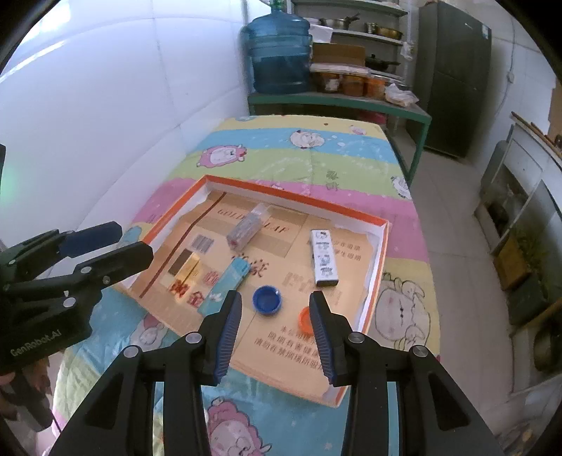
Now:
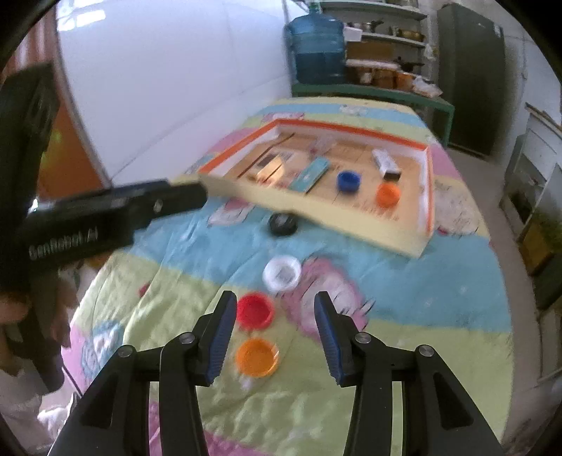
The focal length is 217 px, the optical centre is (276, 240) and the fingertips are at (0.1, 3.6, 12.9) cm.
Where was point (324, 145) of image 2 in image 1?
[248, 233]
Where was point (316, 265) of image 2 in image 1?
[221, 408]
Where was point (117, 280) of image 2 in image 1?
[76, 382]
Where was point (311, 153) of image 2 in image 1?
[231, 245]
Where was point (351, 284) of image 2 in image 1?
[252, 428]
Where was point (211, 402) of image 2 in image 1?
out of view
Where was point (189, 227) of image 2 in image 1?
[117, 344]
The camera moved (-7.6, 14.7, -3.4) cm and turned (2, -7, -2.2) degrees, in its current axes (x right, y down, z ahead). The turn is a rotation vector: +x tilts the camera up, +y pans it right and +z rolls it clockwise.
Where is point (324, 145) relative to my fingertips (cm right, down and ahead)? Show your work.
Same point in image 1: (248, 233)
Lens distortion: too large to triangulate
Estimated depth ≈ 30.9 cm
Right of the camera ≈ 7.5 cm
Down from the camera ≈ -14.7 cm
Offset = (right, down, depth) - fingertips = (7.5, -14.7, 30.9) - (0.1, 3.6, 12.9) = (7.4, -18.3, 18.0) cm
Between the fingers? no
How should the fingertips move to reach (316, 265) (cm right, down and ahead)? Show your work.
Same point in image 1: (221, 408)
Lens distortion: too large to triangulate
Estimated depth ≈ 19.4 cm
Right of the camera = (x - centre x) · depth / focal length = (316 - 276) · 19.4 / 217 = 3.6 cm
Down from the camera = (y - centre y) · depth / focal length = (265 - 240) · 19.4 / 217 = 2.2 cm
Offset = (right, down, depth) - fingertips = (3.6, 2.2, 19.4) - (0.1, 3.6, 12.9) = (3.5, -1.4, 6.5) cm
Between the fingers? no
